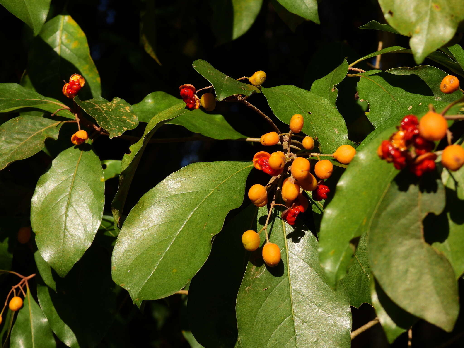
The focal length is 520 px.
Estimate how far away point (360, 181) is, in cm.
22.1
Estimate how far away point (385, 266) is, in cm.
21.3
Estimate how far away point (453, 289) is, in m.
0.21
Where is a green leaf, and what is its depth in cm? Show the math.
Position in the image: (412, 251)
Opposite edges: (397, 177), (430, 322)
Apparent size = sqrt((430 - 397)^2 + (322 - 177)^2) = 149 px
Actual size ≈ 6.1 cm
Distance from the camera = focal length * actual size / apparent size = 520 * 6.1 / 149 = 21.3 cm
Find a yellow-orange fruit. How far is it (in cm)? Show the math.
Position in the image: (433, 126)
Opposite edges: (425, 113), (440, 139)
Apparent size = sqrt((440 - 425)^2 + (139 - 113)^2) = 30 px
Actual size ≈ 1.2 cm
Distance from the camera = focal length * actual size / apparent size = 520 * 1.2 / 30 = 20.8 cm
